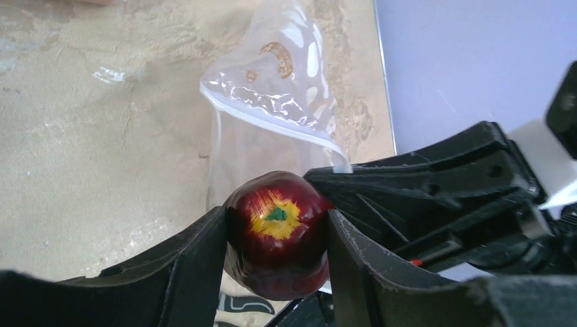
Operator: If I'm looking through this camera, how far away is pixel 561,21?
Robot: About 18 in.
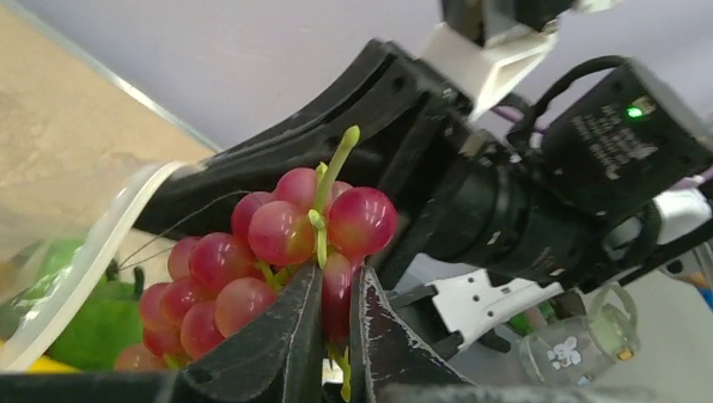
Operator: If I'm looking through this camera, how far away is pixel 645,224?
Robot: About 12 in.
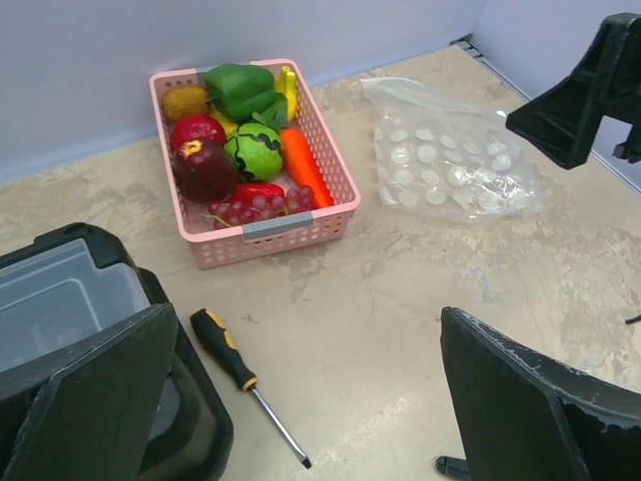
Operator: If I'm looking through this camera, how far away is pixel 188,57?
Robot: About 25 in.
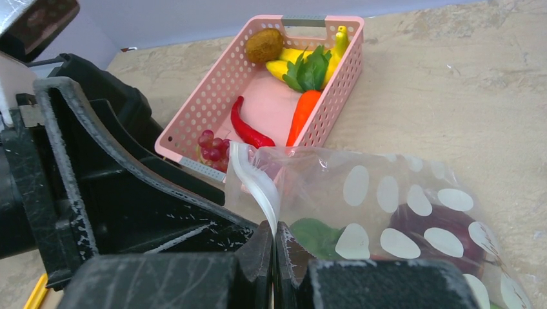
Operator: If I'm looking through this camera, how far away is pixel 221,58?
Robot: About 18 in.
